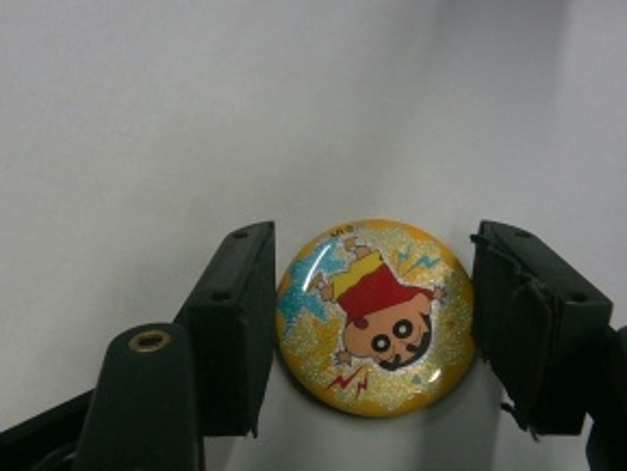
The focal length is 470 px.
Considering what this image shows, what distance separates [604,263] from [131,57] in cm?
14.7

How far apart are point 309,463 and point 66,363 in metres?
0.059

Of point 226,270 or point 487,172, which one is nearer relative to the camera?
point 226,270

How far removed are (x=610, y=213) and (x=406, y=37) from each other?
0.079m

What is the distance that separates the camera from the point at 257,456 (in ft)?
0.313

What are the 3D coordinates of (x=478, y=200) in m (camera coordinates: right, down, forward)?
(0.042, -0.009, 0.120)

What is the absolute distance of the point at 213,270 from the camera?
3.19 inches

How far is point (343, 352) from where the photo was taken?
0.286 ft

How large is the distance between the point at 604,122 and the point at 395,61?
6.2cm

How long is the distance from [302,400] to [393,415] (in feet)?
0.061

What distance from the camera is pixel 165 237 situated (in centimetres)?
12.1

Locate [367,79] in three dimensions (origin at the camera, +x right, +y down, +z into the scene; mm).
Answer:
(16, -47, 141)

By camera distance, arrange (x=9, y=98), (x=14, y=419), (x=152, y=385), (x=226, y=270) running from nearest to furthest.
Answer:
(x=152, y=385)
(x=226, y=270)
(x=14, y=419)
(x=9, y=98)

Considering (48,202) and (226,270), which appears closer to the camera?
(226,270)

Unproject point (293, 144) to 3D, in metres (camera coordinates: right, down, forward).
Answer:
(-0.005, -0.025, 0.131)

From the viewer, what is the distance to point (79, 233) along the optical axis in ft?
0.403

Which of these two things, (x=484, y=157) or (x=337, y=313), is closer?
(x=337, y=313)

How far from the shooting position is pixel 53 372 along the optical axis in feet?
0.350

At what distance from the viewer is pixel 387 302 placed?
0.091 m

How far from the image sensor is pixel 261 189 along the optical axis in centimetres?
12.5

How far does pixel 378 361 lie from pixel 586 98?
0.103 meters

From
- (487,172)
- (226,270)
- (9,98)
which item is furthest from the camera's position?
(9,98)

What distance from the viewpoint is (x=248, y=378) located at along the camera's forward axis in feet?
0.243
